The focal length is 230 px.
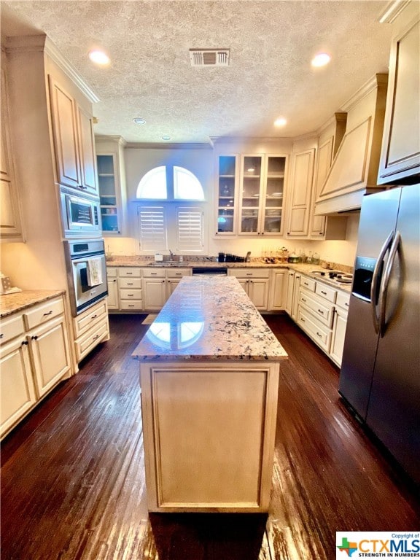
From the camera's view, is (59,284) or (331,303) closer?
(59,284)

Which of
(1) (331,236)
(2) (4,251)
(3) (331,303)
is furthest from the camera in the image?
(1) (331,236)

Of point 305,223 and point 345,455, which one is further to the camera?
point 305,223

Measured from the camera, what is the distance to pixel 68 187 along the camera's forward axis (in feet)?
7.14

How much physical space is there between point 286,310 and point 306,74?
3.10 metres

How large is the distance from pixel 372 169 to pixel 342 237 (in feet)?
4.07

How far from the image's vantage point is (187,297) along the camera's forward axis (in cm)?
189

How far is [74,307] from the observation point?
7.37 feet

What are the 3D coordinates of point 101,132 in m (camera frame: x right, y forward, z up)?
(-1.69, 3.58, 2.31)

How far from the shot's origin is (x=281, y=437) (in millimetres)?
1669

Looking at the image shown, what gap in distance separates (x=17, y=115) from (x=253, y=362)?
265cm

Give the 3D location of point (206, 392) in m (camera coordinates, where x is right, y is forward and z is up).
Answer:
(-0.02, 1.07, -0.53)

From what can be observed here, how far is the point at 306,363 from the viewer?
2.64m

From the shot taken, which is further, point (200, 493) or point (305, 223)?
point (305, 223)

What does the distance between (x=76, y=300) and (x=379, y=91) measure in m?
3.54

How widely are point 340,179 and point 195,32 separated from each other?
2055 mm

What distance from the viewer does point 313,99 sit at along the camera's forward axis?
259 cm

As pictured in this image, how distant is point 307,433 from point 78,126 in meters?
3.47

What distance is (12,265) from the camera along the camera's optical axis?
6.98 feet

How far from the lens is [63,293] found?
7.08 feet

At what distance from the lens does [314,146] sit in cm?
349

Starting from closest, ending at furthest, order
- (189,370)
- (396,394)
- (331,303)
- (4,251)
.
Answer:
1. (189,370)
2. (396,394)
3. (4,251)
4. (331,303)

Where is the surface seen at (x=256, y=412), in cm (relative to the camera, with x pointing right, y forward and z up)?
(22, 108, -63)
